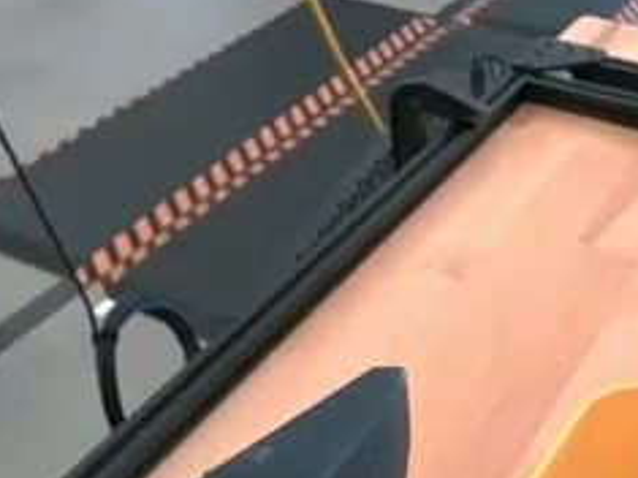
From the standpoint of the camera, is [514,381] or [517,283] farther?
[517,283]

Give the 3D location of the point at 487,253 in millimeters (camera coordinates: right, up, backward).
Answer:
(109, -9, -561)

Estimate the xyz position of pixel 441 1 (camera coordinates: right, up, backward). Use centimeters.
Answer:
(42.6, 81.7, -303.0)

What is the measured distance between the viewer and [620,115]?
0.665 m

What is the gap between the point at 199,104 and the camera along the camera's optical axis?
2600 millimetres

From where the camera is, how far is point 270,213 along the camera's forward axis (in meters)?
2.134

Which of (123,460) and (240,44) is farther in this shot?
(240,44)

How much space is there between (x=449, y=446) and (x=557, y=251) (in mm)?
172

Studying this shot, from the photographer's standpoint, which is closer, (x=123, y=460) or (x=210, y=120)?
(x=123, y=460)

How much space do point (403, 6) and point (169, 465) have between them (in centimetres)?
275.4

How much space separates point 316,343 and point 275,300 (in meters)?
0.035

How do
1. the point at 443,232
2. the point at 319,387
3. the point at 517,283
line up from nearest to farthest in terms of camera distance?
the point at 319,387, the point at 517,283, the point at 443,232

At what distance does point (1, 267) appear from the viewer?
2109 millimetres

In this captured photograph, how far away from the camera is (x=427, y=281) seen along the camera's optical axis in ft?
1.801

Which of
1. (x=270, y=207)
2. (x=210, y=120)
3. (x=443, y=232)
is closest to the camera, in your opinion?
(x=443, y=232)

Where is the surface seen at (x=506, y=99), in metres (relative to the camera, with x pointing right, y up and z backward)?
(0.148, 0.111, -0.685)

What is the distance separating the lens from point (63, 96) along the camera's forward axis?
8.946 ft

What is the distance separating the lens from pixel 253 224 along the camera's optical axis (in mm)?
2111

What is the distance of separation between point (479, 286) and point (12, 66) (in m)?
2.619

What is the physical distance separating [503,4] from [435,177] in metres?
2.541

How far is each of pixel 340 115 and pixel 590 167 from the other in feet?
6.112

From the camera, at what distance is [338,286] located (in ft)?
1.823

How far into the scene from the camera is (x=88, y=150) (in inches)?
96.71
